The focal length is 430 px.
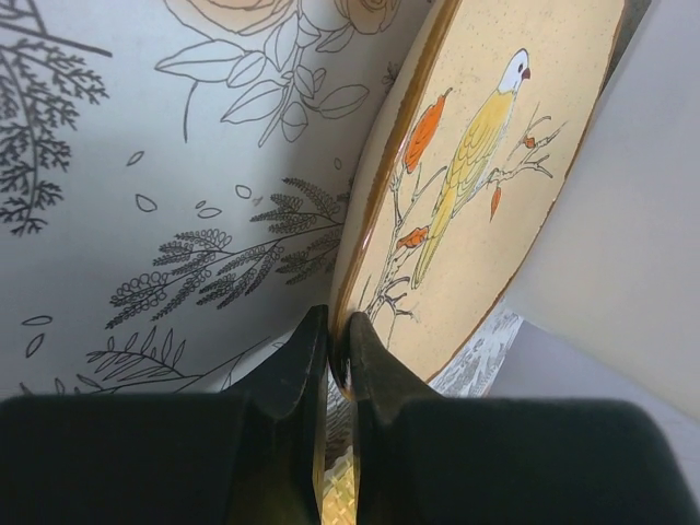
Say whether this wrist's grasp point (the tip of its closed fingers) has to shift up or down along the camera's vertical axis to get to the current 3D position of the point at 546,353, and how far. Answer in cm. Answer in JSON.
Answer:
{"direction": "down", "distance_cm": 10.4}

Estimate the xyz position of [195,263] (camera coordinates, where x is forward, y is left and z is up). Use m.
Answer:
(0.103, 0.035, 0.001)

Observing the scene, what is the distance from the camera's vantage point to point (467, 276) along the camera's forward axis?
0.226 meters

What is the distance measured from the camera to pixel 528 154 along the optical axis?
0.207 meters

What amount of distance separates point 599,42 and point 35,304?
25.3 cm

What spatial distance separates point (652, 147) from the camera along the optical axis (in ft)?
0.786

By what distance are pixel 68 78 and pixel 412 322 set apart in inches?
6.47

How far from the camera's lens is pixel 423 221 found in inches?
6.38

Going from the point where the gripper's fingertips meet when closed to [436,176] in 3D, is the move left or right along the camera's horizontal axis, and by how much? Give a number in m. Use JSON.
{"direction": "right", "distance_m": 0.035}

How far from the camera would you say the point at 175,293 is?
103 millimetres

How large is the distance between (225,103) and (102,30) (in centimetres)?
2.6

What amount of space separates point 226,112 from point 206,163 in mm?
12

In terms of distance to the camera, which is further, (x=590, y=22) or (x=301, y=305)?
(x=590, y=22)

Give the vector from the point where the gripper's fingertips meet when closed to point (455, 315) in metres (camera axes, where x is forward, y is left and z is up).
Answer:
(0.093, -0.066, -0.010)

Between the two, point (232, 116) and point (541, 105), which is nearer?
point (232, 116)

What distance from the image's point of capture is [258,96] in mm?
95

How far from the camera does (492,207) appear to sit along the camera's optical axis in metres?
0.206

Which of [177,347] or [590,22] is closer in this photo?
[177,347]

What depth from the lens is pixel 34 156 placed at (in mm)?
68

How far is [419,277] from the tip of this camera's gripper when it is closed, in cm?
5.1

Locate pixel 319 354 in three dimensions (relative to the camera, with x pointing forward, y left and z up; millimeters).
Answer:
(111, 6, -23)

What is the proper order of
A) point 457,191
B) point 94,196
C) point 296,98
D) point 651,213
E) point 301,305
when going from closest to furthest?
point 94,196 → point 296,98 → point 301,305 → point 457,191 → point 651,213

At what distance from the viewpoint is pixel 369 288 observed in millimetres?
152

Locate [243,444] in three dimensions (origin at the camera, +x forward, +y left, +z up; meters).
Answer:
(0.041, 0.009, -0.017)

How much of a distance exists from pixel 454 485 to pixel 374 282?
123 millimetres

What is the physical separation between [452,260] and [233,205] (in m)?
0.126

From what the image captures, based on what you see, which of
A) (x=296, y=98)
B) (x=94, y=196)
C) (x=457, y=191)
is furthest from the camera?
(x=457, y=191)
